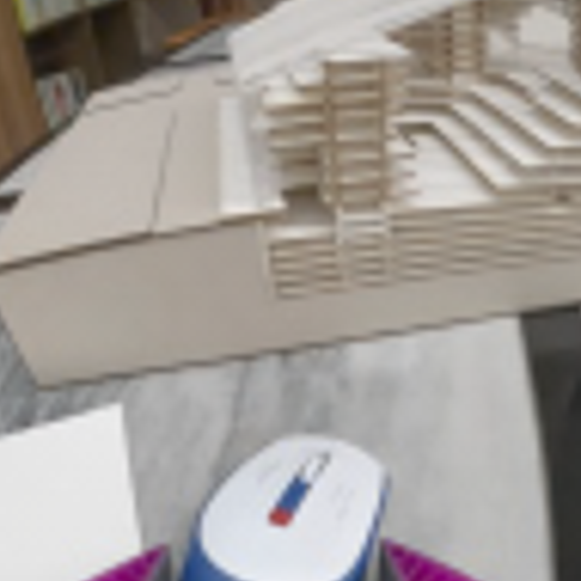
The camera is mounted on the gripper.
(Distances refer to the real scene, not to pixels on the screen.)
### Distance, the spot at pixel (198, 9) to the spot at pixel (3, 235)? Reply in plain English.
The spot at pixel (3, 235) lies at a distance from the spot at pixel (198, 9) of about 347.8 cm.

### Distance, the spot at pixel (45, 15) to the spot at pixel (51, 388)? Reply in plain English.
The spot at pixel (51, 388) lies at a distance from the spot at pixel (45, 15) of about 191.0 cm.

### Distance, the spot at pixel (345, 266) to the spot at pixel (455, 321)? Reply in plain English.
The spot at pixel (455, 321) lies at a distance from the spot at pixel (345, 266) of about 8.1 cm.

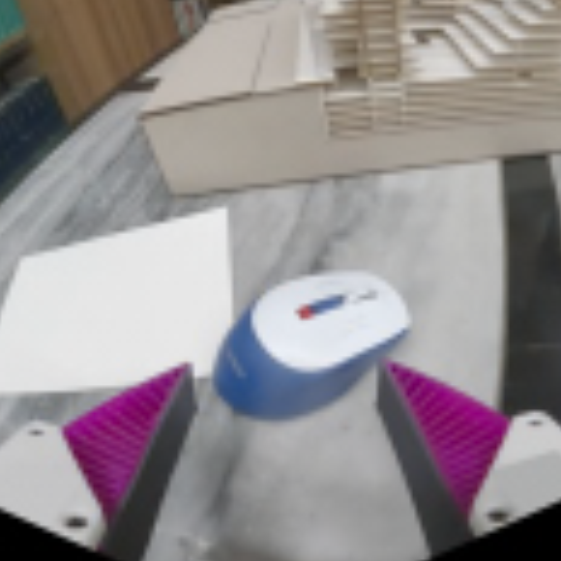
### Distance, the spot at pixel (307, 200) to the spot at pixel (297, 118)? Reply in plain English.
The spot at pixel (297, 118) lies at a distance from the spot at pixel (307, 200) of about 6.6 cm.

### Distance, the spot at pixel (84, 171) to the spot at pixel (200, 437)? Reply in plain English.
The spot at pixel (200, 437) lies at a distance from the spot at pixel (84, 171) of about 35.5 cm.

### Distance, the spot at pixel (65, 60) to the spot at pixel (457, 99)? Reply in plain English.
The spot at pixel (457, 99) lies at a distance from the spot at pixel (65, 60) of about 140.5 cm.

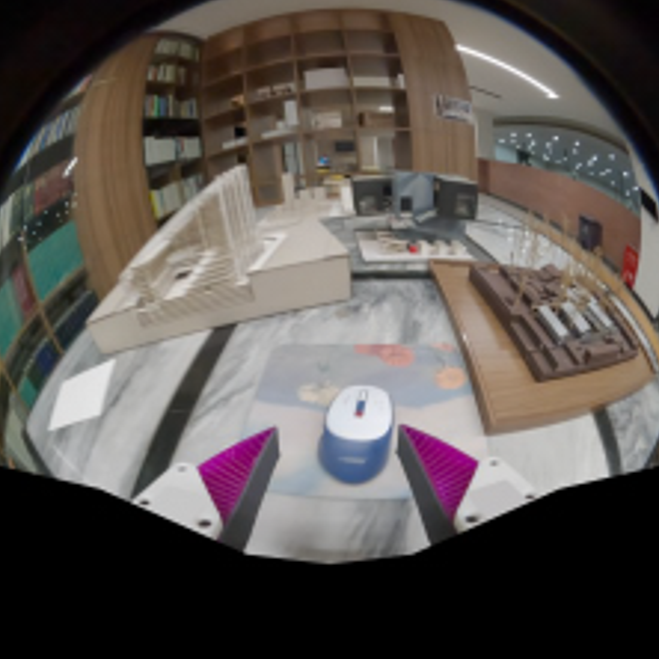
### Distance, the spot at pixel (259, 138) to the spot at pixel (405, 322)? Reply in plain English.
The spot at pixel (405, 322) lies at a distance from the spot at pixel (259, 138) of about 273.2 cm.

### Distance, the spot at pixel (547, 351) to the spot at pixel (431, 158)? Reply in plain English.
The spot at pixel (431, 158) lies at a distance from the spot at pixel (547, 351) of about 253.7 cm.

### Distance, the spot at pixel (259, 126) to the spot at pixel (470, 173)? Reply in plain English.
The spot at pixel (470, 173) lies at a distance from the spot at pixel (259, 126) of about 236.5 cm.

